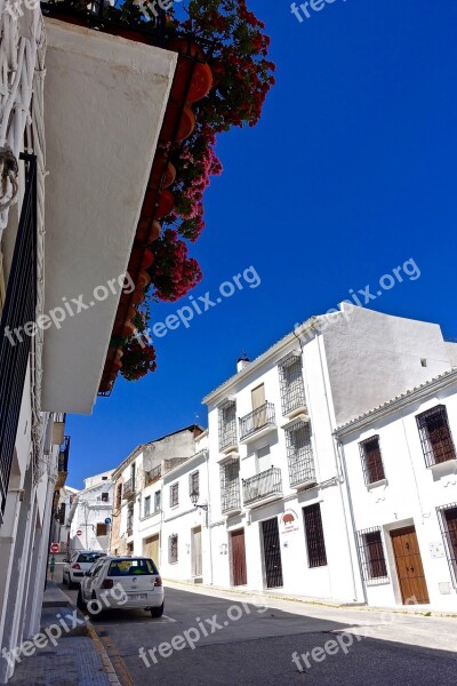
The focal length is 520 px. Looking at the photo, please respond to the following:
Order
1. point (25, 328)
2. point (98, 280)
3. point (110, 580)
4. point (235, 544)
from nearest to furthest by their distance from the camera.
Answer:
1. point (25, 328)
2. point (98, 280)
3. point (110, 580)
4. point (235, 544)

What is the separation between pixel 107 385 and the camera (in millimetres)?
6133

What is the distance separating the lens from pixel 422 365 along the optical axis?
2111cm

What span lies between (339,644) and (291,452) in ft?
40.4

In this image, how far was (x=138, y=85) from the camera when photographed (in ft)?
7.48

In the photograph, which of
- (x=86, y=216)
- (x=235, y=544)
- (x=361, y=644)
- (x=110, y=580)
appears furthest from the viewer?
(x=235, y=544)

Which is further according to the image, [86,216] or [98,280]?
[98,280]

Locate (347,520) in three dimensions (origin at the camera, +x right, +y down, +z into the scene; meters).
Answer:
(3.73, 5.55, 16.14)

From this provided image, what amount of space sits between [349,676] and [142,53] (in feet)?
21.1

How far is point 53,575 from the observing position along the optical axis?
2750 centimetres

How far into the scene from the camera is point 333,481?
670 inches

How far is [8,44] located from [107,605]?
478 inches

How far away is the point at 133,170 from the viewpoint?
8.75 feet

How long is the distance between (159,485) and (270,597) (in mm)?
14985

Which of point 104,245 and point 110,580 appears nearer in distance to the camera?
point 104,245

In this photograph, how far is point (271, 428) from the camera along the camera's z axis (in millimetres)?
20859

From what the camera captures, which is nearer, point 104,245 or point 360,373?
point 104,245

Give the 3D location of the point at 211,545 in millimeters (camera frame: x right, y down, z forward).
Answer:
(-774, 9469, 24125)

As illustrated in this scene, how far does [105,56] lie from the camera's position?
2.18 m

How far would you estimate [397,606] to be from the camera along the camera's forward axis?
13734 mm

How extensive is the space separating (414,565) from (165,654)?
889cm

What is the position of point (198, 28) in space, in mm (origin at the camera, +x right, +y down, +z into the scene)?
(-192, -1994, 3273)

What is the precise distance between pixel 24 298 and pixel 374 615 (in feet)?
40.9
